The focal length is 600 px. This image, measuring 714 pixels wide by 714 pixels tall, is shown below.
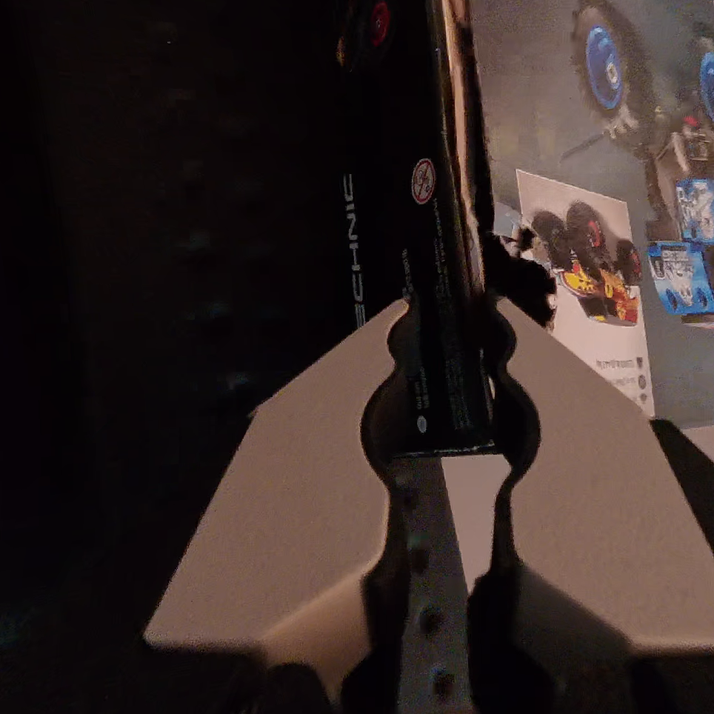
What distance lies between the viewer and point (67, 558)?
0.30m

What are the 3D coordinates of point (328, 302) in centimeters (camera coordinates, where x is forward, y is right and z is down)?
(20.2, -0.8, -1.8)

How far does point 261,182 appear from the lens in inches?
7.79

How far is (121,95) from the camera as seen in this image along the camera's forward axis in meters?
0.18

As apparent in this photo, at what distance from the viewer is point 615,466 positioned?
3.17 inches

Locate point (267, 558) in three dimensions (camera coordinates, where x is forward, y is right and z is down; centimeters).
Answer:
(7.4, -1.0, 2.4)

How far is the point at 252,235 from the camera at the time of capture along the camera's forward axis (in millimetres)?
194

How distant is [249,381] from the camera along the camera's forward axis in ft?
0.61

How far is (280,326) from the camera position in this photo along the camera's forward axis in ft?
0.63

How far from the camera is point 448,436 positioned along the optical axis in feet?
0.47

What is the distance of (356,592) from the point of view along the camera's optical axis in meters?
0.07

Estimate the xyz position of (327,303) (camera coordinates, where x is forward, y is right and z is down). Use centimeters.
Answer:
(20.2, -0.8, -1.8)
